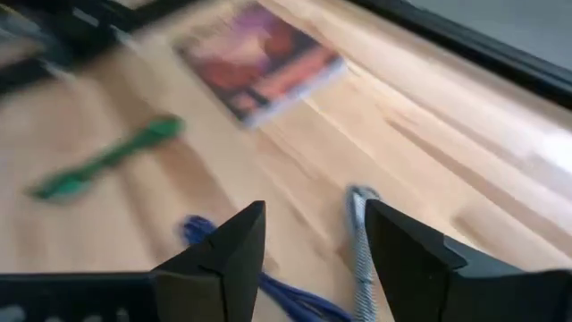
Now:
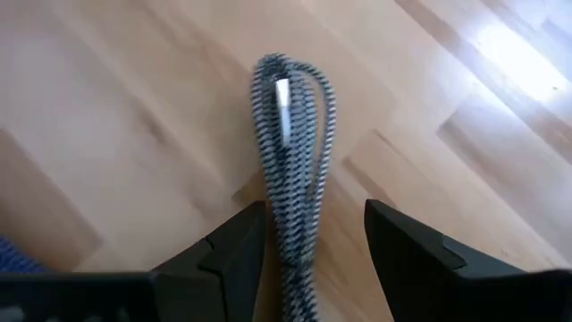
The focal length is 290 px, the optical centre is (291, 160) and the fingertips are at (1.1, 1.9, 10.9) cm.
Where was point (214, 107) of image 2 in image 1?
[326, 207]
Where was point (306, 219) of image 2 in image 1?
[366, 254]
